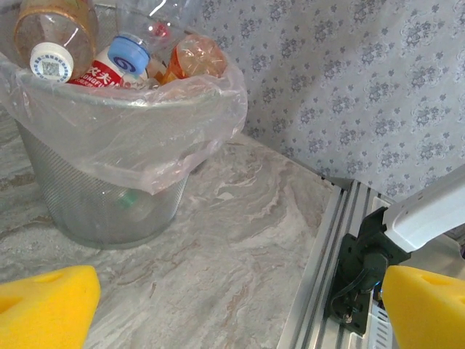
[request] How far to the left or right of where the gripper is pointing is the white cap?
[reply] Around 15.4 centimeters left.
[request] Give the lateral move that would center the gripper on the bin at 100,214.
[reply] Estimate: 18.1 centimeters left.
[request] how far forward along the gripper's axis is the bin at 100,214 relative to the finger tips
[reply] About 24.2 centimeters, forward only.
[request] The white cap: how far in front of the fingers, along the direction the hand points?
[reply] Close to 17.8 centimeters.
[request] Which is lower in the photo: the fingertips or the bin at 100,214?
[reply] In the photo, the fingertips appear lower than the bin at 100,214.
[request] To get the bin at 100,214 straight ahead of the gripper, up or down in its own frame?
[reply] You'd move down.
